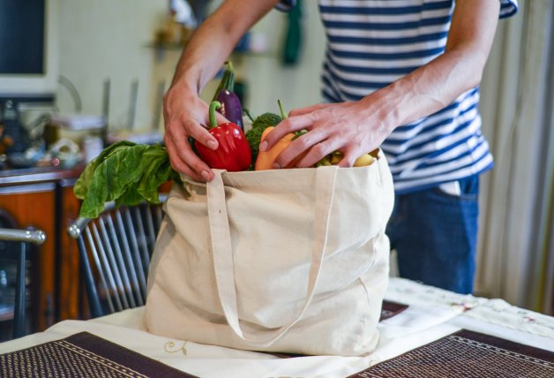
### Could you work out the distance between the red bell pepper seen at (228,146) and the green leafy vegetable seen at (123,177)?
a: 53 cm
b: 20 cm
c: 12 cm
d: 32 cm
b

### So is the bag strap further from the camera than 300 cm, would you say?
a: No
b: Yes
a

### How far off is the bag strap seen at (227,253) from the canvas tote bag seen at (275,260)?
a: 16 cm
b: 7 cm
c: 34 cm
b

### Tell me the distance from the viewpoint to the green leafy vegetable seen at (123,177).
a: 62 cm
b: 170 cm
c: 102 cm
b

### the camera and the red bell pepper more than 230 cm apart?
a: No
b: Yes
a

